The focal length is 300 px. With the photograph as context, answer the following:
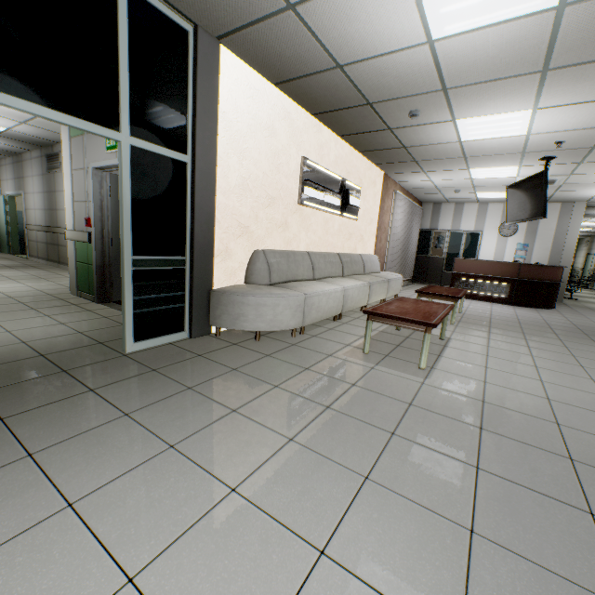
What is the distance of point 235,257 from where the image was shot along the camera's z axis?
13.1 feet

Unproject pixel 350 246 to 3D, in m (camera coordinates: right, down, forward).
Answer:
(1.24, -1.19, 7.00)

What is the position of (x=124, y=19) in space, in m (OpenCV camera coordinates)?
(-1.46, -2.35, 2.51)

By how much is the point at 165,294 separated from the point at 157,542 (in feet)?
8.15

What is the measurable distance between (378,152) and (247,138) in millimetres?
3716

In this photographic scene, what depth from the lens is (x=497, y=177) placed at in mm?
7555

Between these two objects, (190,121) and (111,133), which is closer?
(111,133)

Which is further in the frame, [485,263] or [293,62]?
[485,263]

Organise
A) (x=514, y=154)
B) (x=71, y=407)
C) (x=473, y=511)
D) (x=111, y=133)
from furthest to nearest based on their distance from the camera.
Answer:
(x=514, y=154) > (x=111, y=133) > (x=71, y=407) > (x=473, y=511)

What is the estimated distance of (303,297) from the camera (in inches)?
152

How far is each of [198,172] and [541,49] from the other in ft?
12.0

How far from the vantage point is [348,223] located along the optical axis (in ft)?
22.0

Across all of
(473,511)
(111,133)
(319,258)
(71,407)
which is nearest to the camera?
(473,511)

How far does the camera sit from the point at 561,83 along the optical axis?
11.3 ft

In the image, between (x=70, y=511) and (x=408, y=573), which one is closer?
(x=408, y=573)

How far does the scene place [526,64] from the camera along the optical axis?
3176 millimetres

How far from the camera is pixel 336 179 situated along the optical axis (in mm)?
5809

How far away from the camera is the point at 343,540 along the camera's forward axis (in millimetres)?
1260

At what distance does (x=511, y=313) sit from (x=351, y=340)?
5325mm

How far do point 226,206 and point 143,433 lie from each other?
8.93 feet

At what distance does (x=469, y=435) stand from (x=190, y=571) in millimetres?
1878

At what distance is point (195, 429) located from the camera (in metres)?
1.91

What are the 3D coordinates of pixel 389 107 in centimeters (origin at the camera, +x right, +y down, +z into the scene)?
(134, -279, 436)
